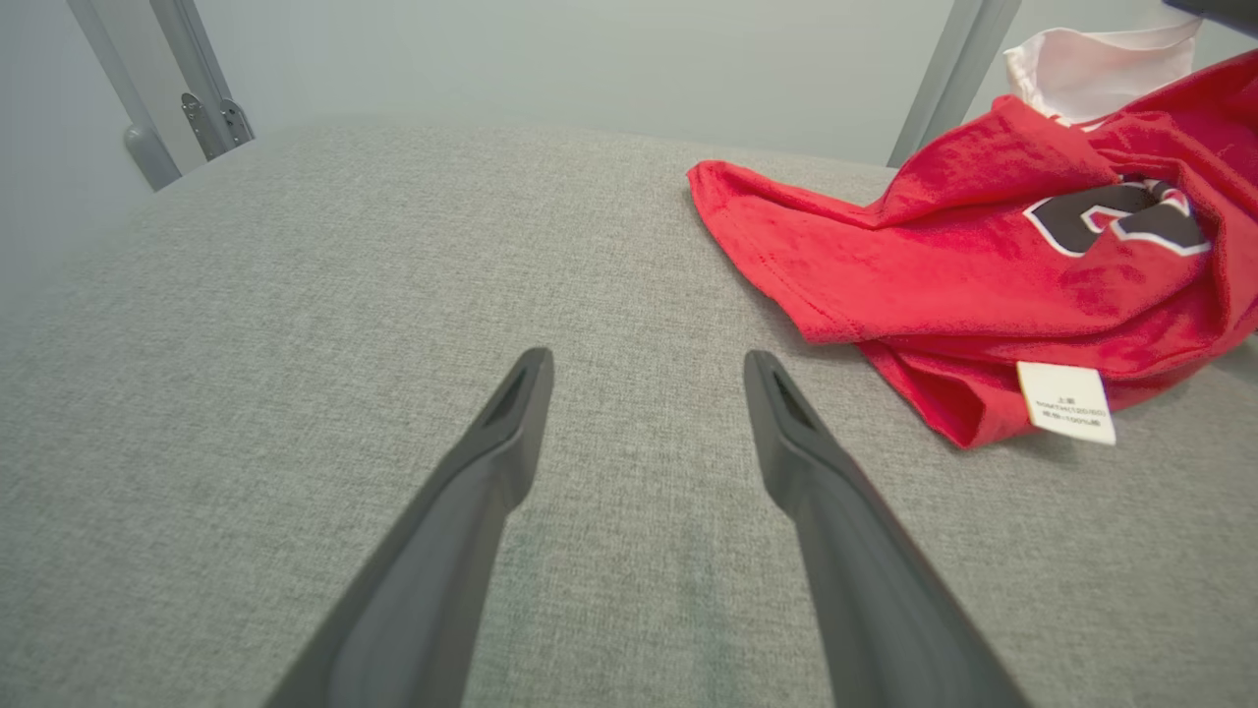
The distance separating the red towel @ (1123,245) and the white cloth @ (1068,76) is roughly 13.6 cm.
